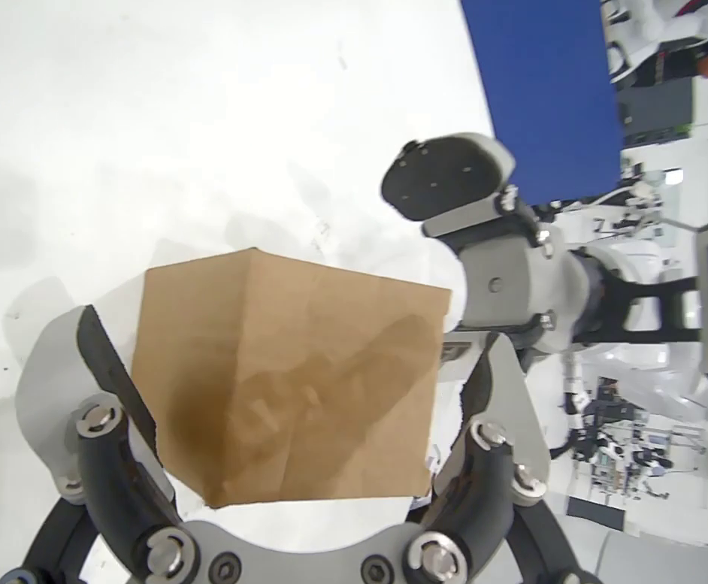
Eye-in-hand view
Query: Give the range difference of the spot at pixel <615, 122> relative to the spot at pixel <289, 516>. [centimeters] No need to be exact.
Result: 78
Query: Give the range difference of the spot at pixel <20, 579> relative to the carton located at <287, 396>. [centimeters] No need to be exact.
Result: -6
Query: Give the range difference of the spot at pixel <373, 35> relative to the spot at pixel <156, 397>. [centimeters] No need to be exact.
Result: 19
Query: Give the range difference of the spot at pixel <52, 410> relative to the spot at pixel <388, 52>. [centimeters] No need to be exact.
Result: -28
